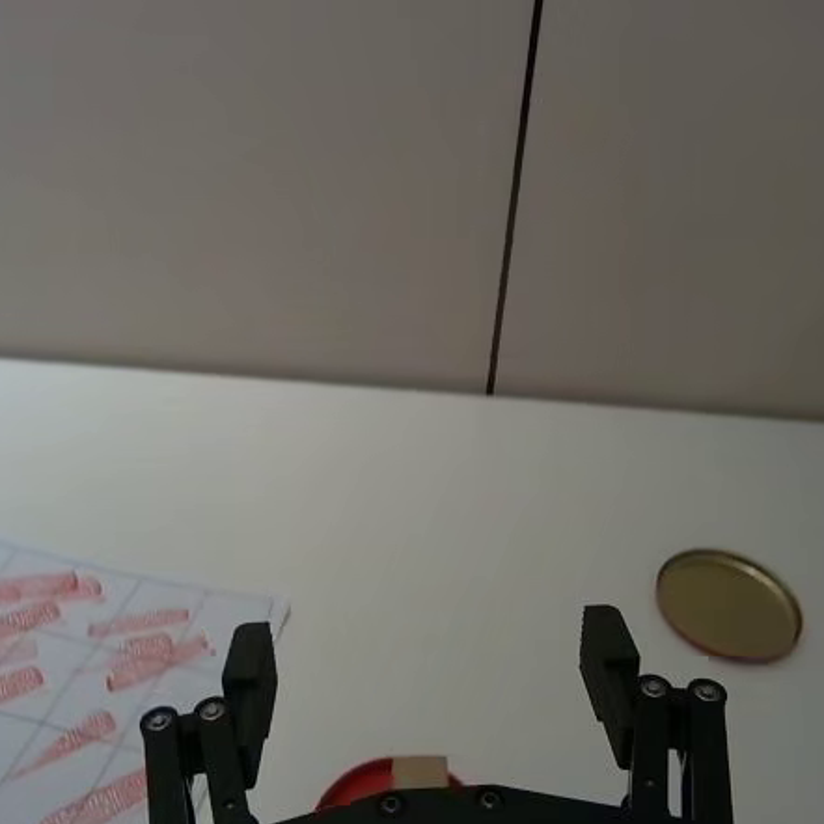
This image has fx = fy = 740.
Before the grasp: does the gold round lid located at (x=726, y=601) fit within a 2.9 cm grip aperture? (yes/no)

no

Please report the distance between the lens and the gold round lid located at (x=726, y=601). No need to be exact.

Somewhere near 35 cm.

